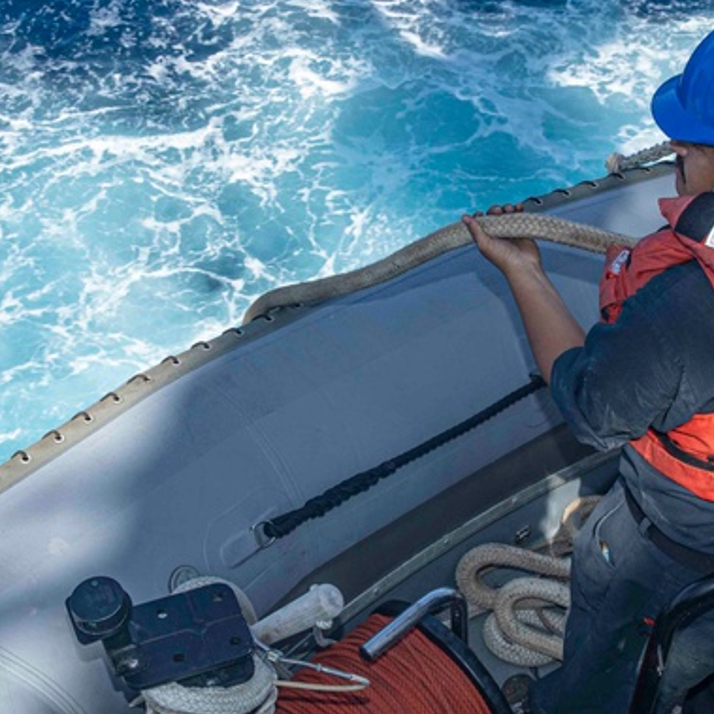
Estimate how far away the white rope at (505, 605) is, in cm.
311.1
